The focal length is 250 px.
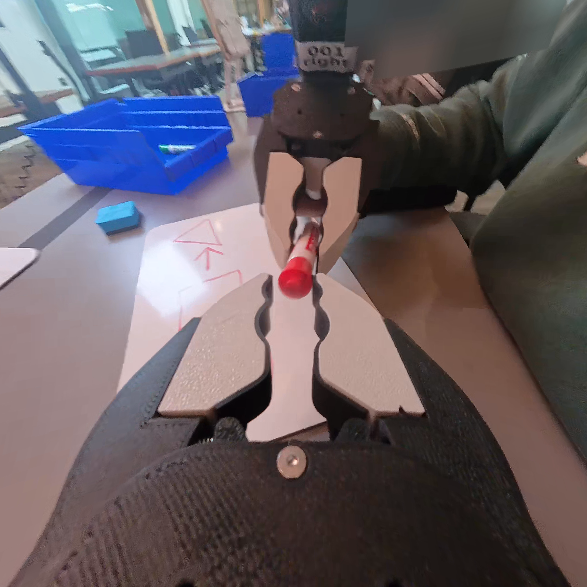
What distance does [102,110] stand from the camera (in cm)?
53.1

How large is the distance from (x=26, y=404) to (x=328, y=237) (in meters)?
0.27

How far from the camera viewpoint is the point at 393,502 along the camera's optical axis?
1.76 inches

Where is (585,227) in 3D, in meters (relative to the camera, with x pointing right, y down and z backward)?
(0.192, -0.044, -0.162)

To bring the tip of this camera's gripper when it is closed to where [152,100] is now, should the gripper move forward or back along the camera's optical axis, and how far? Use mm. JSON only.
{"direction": "forward", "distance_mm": 382}

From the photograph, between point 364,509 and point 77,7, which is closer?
point 364,509

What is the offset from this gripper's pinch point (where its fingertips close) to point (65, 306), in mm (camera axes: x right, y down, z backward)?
(-249, 23, -125)

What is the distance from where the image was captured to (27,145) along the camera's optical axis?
3446mm

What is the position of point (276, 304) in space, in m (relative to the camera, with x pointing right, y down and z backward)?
(-0.017, 0.011, -0.245)

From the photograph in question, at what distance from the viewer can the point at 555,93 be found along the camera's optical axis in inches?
8.84

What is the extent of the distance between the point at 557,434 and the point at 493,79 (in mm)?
365

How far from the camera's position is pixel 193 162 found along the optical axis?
443 mm

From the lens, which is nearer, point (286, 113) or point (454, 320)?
point (286, 113)

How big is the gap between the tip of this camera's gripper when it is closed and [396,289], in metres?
0.14

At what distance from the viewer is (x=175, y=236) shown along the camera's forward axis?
344 mm

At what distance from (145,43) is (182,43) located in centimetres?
99.8

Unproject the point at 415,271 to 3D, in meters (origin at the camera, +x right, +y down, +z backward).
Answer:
(0.129, -0.023, -0.261)

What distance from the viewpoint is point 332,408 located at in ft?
0.23

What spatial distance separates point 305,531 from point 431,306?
228 mm

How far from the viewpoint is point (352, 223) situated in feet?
0.58

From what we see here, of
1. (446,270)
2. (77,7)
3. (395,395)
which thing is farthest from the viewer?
(77,7)

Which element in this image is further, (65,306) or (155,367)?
(65,306)

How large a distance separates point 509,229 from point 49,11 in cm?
671.5

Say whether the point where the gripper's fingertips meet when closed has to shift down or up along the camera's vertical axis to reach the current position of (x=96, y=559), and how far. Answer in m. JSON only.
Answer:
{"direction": "down", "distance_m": 0.050}

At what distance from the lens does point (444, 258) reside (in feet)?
0.89

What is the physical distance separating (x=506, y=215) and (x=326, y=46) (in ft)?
0.66

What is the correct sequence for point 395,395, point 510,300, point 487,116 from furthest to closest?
1. point 487,116
2. point 510,300
3. point 395,395
